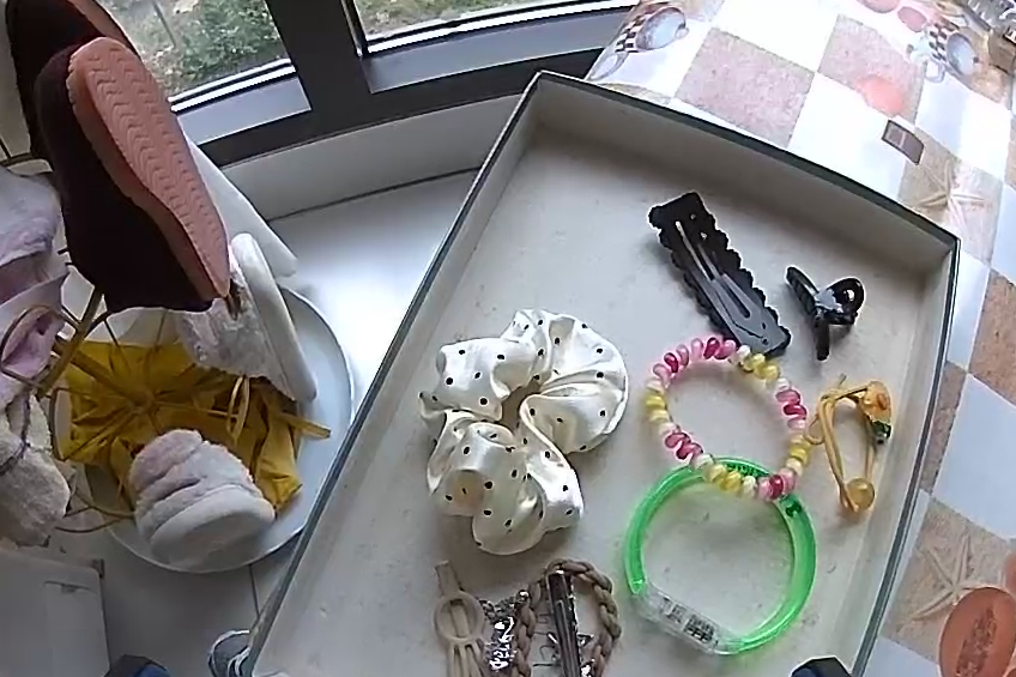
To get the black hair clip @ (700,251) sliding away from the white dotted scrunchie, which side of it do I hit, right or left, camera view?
left

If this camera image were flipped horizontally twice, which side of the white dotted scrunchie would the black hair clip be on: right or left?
right

